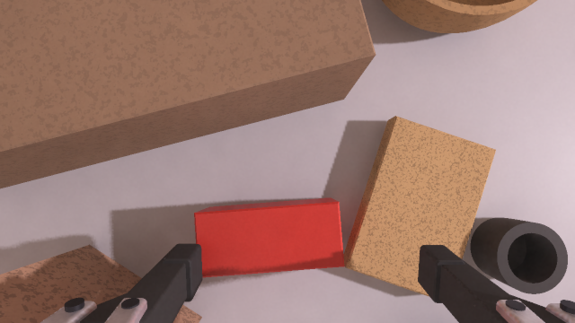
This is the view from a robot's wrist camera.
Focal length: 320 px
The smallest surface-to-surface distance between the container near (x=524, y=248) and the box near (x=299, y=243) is 2.8 in.
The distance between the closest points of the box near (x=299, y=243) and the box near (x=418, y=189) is 0.2 in.
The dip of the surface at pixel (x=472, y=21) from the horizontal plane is 88 degrees.
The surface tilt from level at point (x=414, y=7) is 87 degrees.
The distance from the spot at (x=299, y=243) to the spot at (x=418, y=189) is 2.5 in.
